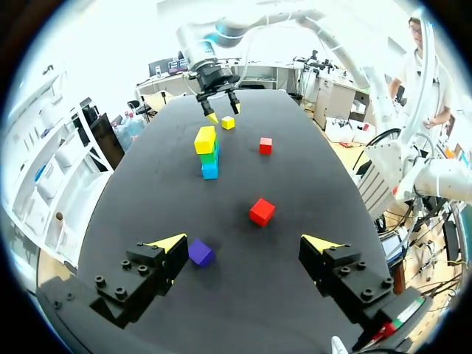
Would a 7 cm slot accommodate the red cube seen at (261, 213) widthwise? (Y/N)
Y
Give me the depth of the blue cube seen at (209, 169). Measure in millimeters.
About 318 mm from the camera.
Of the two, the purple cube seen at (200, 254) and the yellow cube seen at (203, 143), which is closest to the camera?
The purple cube is the nearer one.
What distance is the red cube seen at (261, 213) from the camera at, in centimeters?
Estimated at 24.6 cm.
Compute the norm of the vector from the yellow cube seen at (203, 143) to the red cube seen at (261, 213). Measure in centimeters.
It comes to 16.7 cm.
